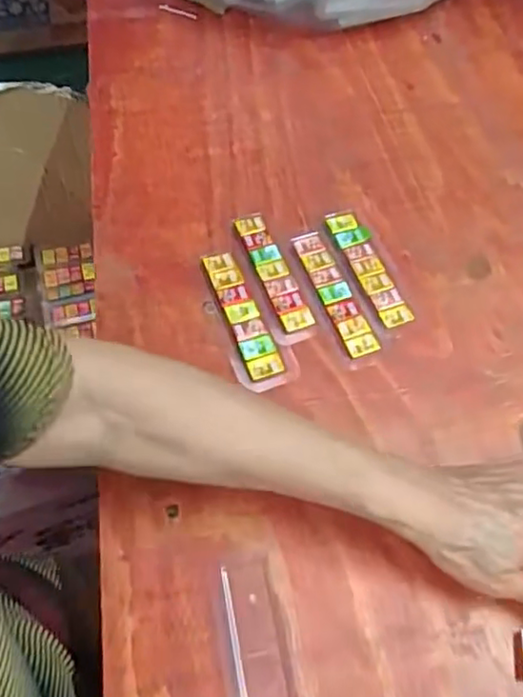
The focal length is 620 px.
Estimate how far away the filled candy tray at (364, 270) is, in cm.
52.5
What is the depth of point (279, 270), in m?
0.509
